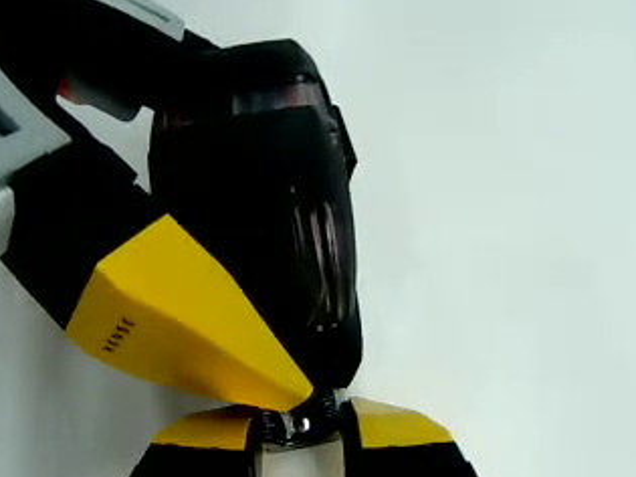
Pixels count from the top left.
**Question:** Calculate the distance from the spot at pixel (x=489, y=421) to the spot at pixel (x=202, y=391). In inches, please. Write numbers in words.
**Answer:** four inches

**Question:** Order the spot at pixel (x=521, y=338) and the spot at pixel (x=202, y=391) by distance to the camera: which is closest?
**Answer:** the spot at pixel (x=202, y=391)

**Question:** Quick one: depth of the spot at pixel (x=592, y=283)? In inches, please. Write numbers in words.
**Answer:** six inches

